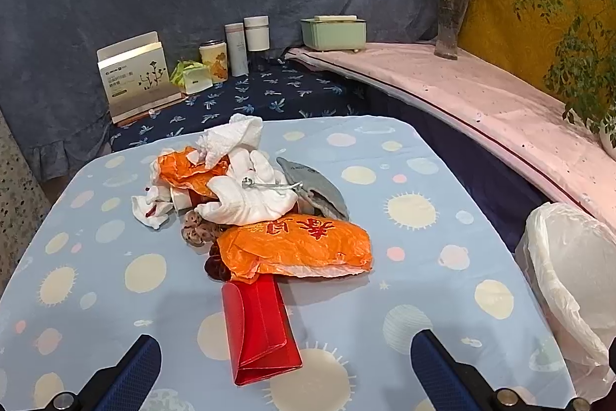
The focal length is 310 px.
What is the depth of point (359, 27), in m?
0.788
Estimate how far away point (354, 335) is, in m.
0.246
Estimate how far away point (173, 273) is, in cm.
30.9
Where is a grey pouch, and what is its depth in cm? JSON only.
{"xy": [316, 189], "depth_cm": 30.5}
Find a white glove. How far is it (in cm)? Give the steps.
Location: (239, 205)
Edge pixels: (219, 175), (276, 219)
Apparent size = √((276 - 219)² + (219 - 175)²) = 72 px
Real size ≈ 7.0 cm
Depth = focal length · real size / apparent size = 310 · 7.0 / 72 = 30.1 cm
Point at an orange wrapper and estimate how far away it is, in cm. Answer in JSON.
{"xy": [292, 245], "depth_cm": 25.5}
